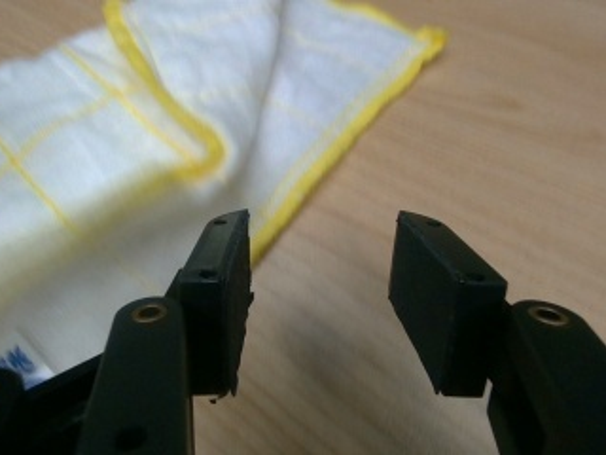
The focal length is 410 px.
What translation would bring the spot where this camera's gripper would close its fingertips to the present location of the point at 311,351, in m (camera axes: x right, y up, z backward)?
(0.000, -0.030, -0.014)

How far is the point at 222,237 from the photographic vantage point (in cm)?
8.4

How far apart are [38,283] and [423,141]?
0.15m

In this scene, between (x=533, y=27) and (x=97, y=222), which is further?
(x=533, y=27)

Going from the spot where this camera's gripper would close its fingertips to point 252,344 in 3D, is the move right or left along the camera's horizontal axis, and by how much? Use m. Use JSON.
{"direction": "left", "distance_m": 0.018}

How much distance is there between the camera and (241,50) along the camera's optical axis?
0.18 meters

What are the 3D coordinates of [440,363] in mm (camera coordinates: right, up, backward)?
(25, -25, -77)

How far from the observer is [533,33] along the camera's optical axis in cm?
22.0

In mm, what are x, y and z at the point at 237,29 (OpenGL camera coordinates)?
(-31, 93, -191)

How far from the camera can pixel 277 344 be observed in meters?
0.13

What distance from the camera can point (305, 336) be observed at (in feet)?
0.42

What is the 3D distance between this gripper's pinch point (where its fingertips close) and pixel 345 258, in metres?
0.03

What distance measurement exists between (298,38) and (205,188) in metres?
0.11

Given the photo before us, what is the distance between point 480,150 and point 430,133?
0.069 ft

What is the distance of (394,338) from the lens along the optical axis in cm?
13.0

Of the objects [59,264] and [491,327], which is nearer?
[491,327]

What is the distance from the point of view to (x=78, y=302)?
13.1 centimetres

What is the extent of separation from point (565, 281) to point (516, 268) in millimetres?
16

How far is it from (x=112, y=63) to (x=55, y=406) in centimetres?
14.3

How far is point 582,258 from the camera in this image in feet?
0.48

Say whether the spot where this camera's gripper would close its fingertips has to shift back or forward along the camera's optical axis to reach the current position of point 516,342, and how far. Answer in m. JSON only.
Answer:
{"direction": "back", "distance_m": 0.046}

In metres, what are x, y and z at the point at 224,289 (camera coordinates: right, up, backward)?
(-0.014, -0.011, -0.070)

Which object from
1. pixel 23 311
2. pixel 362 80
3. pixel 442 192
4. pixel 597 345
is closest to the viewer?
pixel 597 345

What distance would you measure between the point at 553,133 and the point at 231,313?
0.17m

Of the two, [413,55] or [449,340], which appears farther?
[413,55]

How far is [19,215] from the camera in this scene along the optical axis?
4.91 inches

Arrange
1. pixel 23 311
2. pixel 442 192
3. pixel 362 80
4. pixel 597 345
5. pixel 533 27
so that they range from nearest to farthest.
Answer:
pixel 597 345, pixel 23 311, pixel 442 192, pixel 362 80, pixel 533 27
